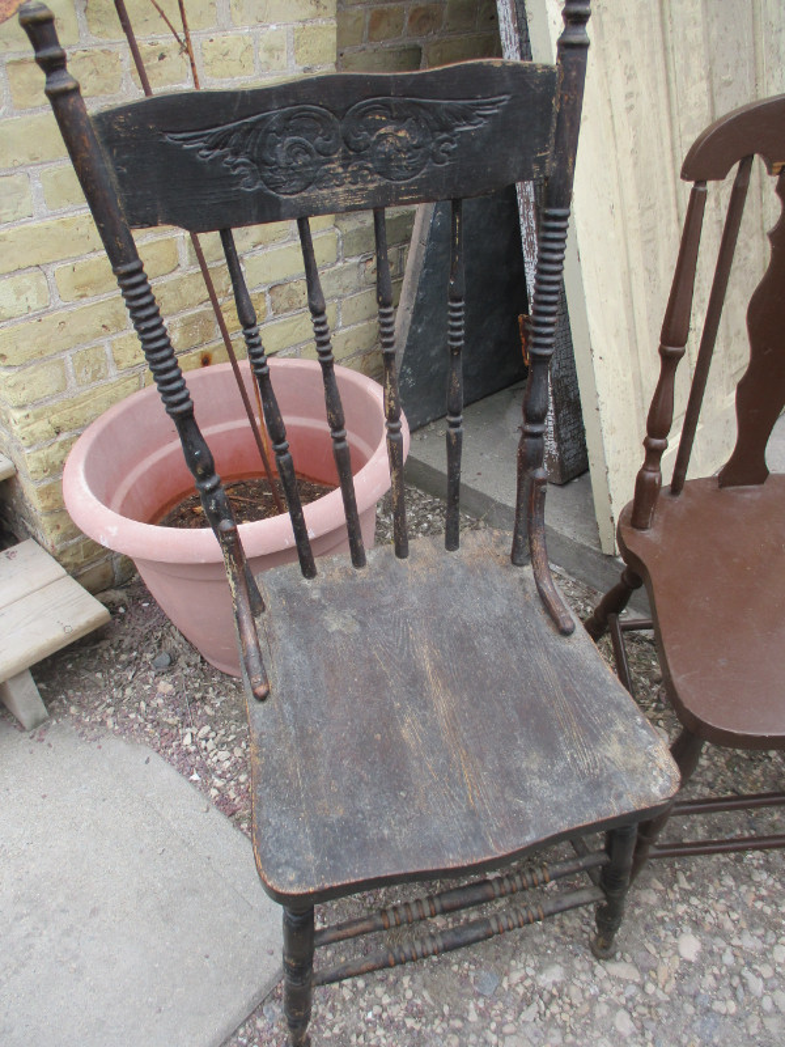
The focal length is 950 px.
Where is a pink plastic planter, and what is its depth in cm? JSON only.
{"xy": [160, 478], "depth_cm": 139.3}
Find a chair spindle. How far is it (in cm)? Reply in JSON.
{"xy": [268, 402], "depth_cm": 91.4}
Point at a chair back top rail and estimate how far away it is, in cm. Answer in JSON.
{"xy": [329, 143], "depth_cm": 82.0}
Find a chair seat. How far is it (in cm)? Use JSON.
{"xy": [433, 723], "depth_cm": 89.7}
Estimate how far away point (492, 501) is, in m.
1.616
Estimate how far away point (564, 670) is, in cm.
92.9
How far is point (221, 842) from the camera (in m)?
1.188
